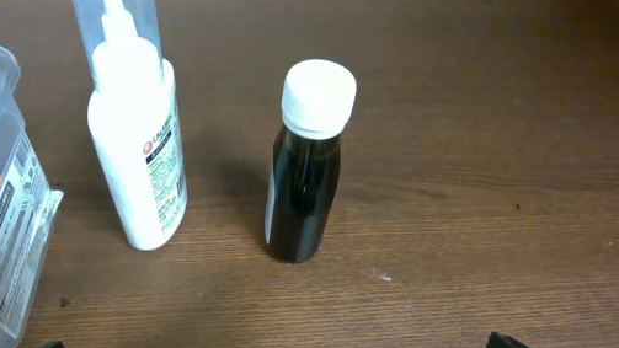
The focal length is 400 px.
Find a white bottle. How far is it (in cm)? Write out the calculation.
Position in the image: (132, 113)
Edges: (89, 126), (177, 115)
Size in the image = √((177 − 89)² + (126 − 115)²) = 89 px
Actual size ≈ 4.0 cm
Depth = focal length × actual size ÷ size in the image = 400 × 4.0 ÷ 89 = 18.0 cm
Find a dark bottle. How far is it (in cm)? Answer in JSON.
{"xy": [320, 87], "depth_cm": 16.3}
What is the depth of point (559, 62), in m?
0.40
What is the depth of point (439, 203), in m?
0.28
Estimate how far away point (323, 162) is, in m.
0.18
